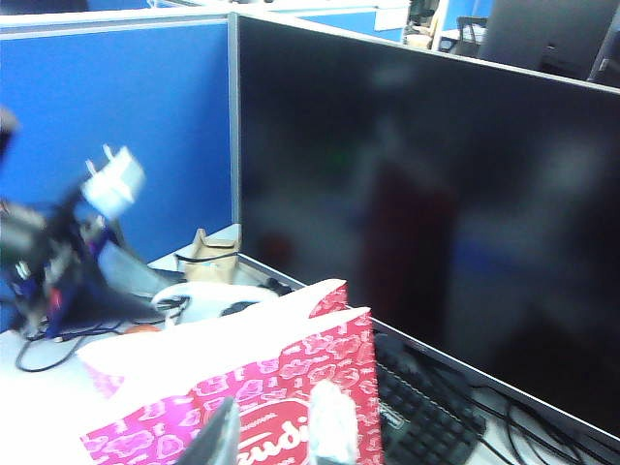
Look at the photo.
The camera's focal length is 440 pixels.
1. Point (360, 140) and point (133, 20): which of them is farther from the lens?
Point (133, 20) is more distant.
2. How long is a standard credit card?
A standard credit card is about 8.6 centimetres long.
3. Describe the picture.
A cluttered office desk with a large dark screen, a blue partition, a black keyboard, cables and a red and pink patterned bag, with blurry gripper parts in view.
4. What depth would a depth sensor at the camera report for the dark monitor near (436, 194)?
477 mm.
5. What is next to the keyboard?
A red and pink patterned bag is next to the keyboard, partly covering it.
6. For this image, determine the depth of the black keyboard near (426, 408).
Around 611 mm.
